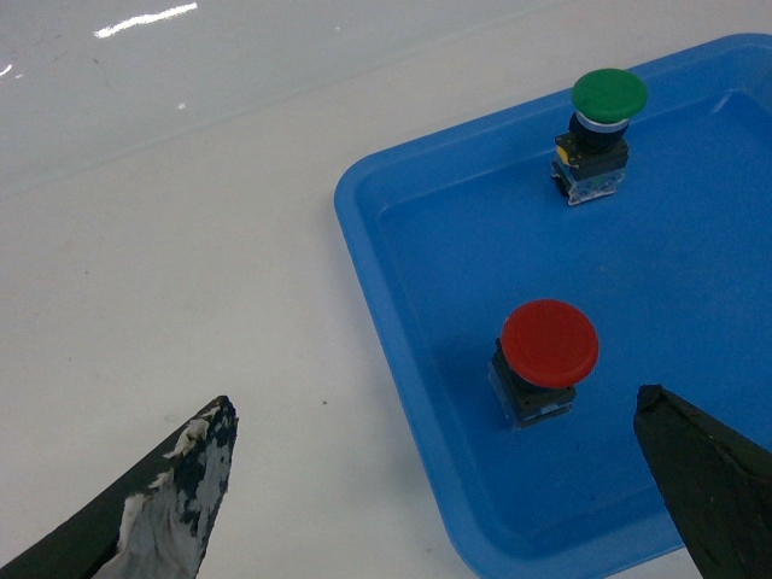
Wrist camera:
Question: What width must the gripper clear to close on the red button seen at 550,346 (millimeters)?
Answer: 38

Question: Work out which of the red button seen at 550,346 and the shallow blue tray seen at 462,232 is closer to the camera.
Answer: red button

